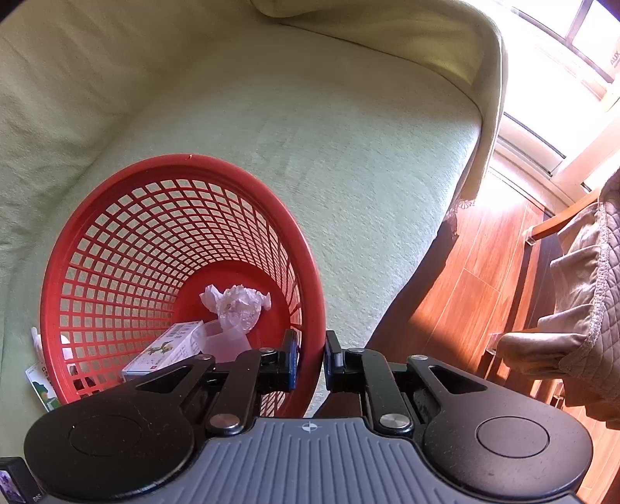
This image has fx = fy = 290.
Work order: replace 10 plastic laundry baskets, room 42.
Depth-wise, the spot at (x=478, y=70) or the spot at (x=508, y=304): which comes first?
spot at (x=478, y=70)

Which object has the greater depth, the wooden floor at (x=465, y=295) or the spot at (x=140, y=401)?
wooden floor at (x=465, y=295)

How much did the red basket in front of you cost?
Can't tell from a photo.

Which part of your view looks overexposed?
The top right corner.

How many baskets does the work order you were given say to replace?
The work order says to replace 10 plastic laundry baskets.

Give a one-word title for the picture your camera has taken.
Basket

